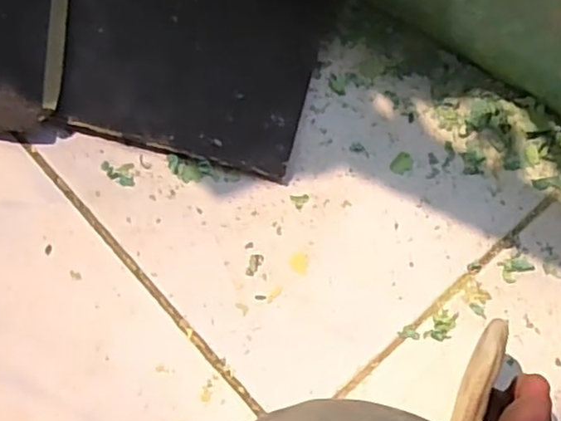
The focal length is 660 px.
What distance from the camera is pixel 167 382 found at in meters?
0.39

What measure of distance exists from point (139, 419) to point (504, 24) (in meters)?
0.31

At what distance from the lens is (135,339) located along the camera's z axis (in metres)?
0.39

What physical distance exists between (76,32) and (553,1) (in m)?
0.28

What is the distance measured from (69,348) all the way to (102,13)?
0.21 m

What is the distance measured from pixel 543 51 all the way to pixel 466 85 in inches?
2.35

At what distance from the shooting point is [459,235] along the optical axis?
419 mm

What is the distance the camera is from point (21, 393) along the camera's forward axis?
0.38 meters

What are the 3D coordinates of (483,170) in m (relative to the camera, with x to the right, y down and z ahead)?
(0.132, -0.026, 0.430)

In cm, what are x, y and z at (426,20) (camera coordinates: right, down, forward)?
(9.3, -12.0, 42.4)

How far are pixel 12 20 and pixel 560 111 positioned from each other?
350mm

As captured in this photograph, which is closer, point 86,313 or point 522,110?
point 86,313

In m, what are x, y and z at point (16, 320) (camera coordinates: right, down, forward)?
(-0.158, 0.066, 0.392)

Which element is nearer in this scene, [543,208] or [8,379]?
[8,379]

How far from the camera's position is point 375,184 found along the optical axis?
42.4cm

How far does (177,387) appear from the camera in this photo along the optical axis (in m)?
0.39

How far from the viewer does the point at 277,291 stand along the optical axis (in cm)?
40.6

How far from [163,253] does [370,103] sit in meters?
0.17

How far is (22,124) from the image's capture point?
1.344ft

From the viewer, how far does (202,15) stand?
43.2cm
